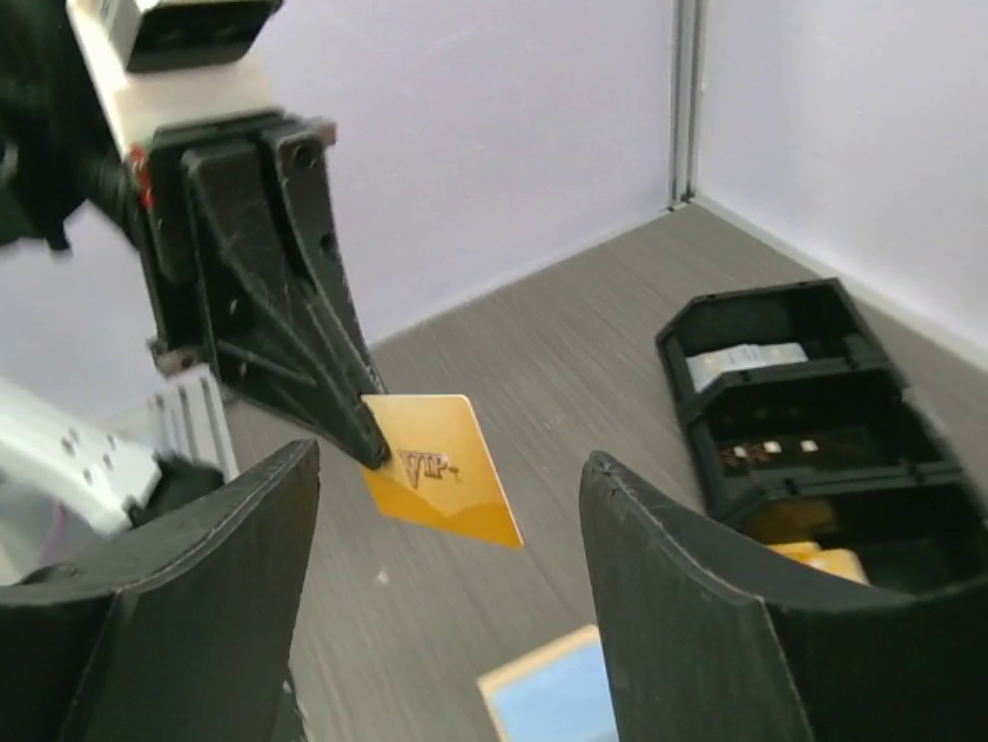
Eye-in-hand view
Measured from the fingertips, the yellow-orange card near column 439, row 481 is 7.4 cm away.
